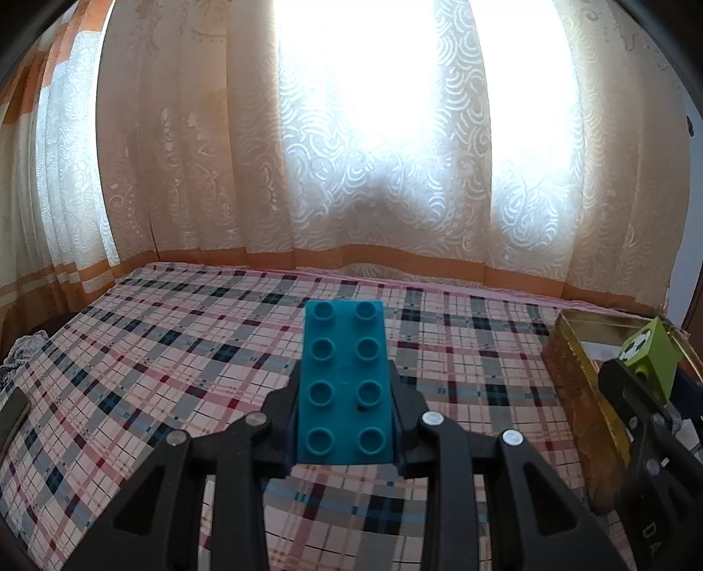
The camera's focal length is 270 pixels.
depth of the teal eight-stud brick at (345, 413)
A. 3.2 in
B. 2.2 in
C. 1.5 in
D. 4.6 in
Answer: A
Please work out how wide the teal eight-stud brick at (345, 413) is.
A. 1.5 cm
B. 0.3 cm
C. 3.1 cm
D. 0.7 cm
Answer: C
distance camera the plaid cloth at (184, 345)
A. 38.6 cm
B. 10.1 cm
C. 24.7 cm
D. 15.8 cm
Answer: C
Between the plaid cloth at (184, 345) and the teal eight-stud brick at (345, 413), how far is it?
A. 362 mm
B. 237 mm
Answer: B
